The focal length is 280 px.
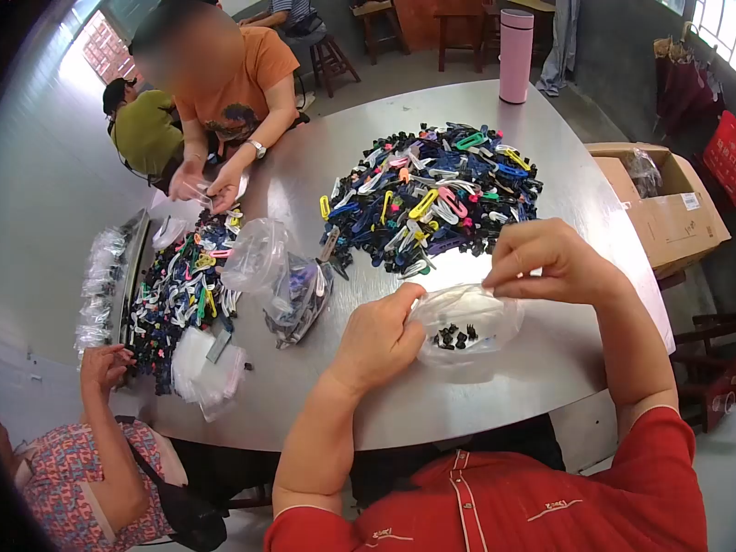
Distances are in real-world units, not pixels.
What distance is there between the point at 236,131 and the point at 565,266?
2.876 feet

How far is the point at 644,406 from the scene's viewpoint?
18.5 cm

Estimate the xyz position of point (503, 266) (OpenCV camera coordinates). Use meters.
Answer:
(0.111, -0.008, 0.215)

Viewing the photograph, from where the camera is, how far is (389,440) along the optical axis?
0.377 m

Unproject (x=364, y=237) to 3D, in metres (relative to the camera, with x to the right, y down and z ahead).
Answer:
(-0.006, -0.060, 0.435)

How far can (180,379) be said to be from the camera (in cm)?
42.9

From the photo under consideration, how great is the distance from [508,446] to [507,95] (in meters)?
0.740

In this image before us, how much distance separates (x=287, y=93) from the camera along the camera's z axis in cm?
58.9

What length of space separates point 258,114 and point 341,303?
582 millimetres

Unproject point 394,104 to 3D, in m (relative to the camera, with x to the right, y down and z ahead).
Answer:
(0.050, -0.394, 0.561)

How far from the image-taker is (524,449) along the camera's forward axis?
42.5cm

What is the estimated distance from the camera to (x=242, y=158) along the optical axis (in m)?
0.537

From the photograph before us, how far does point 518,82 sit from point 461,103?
0.468ft

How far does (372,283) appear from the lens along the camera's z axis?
0.416 m

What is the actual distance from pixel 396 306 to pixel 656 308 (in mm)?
427

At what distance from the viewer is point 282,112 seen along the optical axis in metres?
0.597

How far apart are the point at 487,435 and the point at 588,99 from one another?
7.312ft

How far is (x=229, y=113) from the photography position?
626 millimetres
